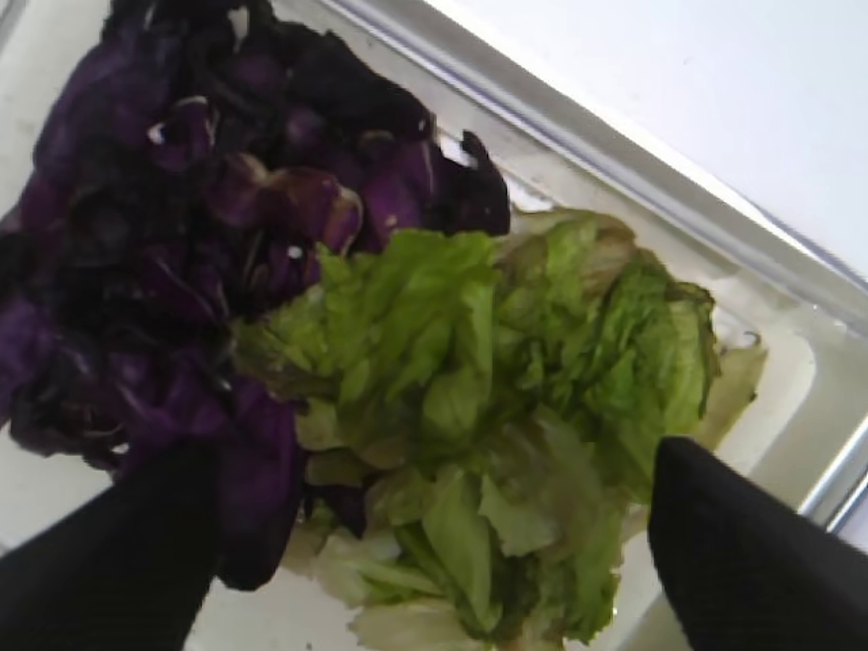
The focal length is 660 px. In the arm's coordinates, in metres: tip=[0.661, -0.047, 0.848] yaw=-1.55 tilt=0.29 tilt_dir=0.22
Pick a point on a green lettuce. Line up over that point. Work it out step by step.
Green lettuce: at (456, 366)
Spot straight below the gripper: (442, 443)
Gap right in the picture ~ 0.002 m
Gap up in the picture ~ 0.017 m
Picture right, in the arm's axes = (cos(yaw), sin(yaw)) = (cos(-1.55), sin(-1.55)) = (0.021, -1.000)
Picture up, in the arm's axes = (-sin(yaw), cos(yaw)) = (1.000, 0.021)
Move = gap right * picture right + gap up * picture up = 0.002 * (0.021, -1.000) + 0.017 * (1.000, 0.021) = (0.017, -0.002) m
New position = tip + move = (0.661, -0.047) + (0.017, -0.002) = (0.678, -0.049) m
Length of the move = sqrt(0.017**2 + (-0.002)**2) = 0.017 m
Already lined up (within 0.02 m)? 0.017 < 0.02, so yes
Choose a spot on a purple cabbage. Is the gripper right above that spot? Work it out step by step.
Purple cabbage: at (176, 205)
Spot straight below the gripper: (442, 443)
Gap right in the picture ~ -0.064 m
Gap up in the picture ~ 0.051 m
Picture right, in the arm's axes = (cos(yaw), sin(yaw)) = (cos(-1.55), sin(-1.55)) = (0.021, -1.000)
Picture up, in the arm's axes = (-sin(yaw), cos(yaw)) = (1.000, 0.021)
Move = gap right * picture right + gap up * picture up = -0.064 * (0.021, -1.000) + 0.051 * (1.000, 0.021) = (0.050, 0.065) m
New position = tip + move = (0.661, -0.047) + (0.050, 0.065) = (0.711, 0.018) m
Length of the move = sqrt(0.050**2 + 0.065**2) = 0.082 m
Lined up (within 0.02 m)? 0.082 >= 0.02, so no
